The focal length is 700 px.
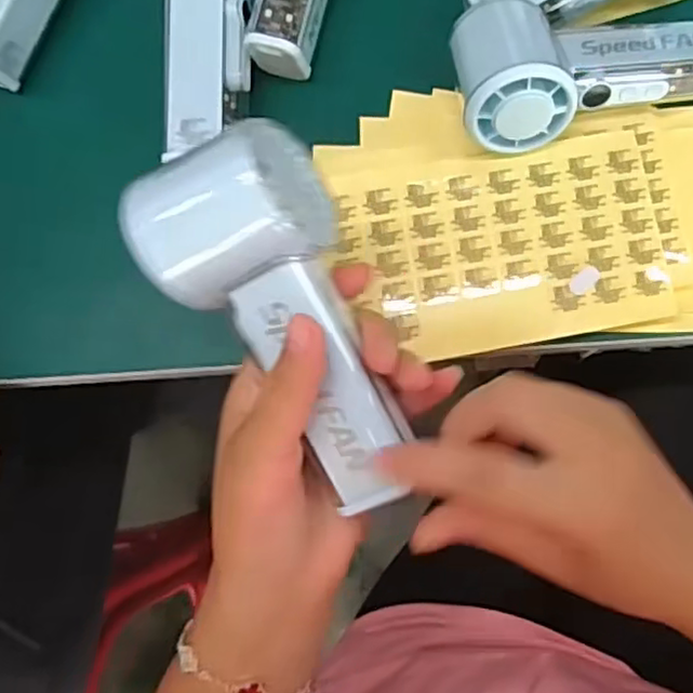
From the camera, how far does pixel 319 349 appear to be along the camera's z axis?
0.26 m

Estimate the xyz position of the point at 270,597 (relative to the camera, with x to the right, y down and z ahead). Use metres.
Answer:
(-0.024, 0.094, 0.284)

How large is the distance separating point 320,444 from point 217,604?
7.3 centimetres

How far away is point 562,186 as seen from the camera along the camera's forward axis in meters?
0.35

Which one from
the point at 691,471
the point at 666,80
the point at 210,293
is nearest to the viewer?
the point at 210,293

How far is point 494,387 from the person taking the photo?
0.25 meters

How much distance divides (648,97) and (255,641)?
0.31 metres

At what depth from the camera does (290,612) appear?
0.953 ft

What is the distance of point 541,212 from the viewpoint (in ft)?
1.15

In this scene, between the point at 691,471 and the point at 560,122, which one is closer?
the point at 560,122

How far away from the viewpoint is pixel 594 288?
34.2 cm

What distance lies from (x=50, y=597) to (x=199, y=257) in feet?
1.30

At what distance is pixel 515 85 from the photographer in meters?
0.32

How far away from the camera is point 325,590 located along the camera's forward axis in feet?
0.98

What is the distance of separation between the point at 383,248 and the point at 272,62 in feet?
0.41

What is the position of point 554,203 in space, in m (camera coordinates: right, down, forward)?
(0.111, -0.077, 0.351)

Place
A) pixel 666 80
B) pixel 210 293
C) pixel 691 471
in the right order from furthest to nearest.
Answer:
pixel 691 471, pixel 666 80, pixel 210 293

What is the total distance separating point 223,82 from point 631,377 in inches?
13.53

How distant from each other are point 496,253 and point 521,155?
0.186ft

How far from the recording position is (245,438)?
27.7cm

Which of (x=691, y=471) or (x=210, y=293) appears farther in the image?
(x=691, y=471)

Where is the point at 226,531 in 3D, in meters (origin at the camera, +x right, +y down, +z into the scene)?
(-0.041, 0.068, 0.286)

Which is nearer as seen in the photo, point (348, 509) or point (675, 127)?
point (348, 509)
